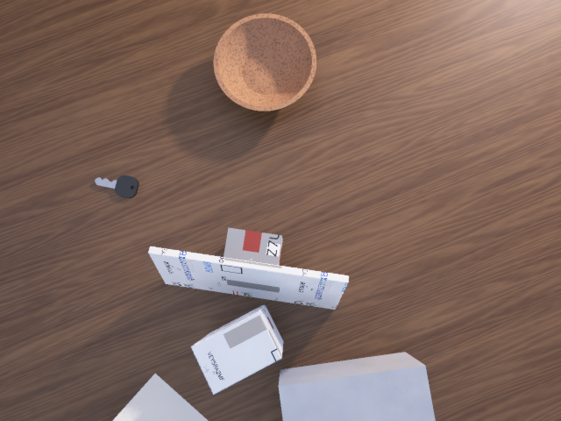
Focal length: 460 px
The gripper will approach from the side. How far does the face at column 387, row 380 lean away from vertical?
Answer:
around 90°
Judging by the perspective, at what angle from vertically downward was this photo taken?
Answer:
around 8°
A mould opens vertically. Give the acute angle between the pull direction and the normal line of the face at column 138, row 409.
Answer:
around 28°
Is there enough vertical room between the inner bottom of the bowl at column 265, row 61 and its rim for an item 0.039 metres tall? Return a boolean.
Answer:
false
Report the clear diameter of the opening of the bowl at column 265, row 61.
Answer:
around 0.093 metres
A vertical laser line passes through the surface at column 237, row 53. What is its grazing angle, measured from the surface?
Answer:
around 49°
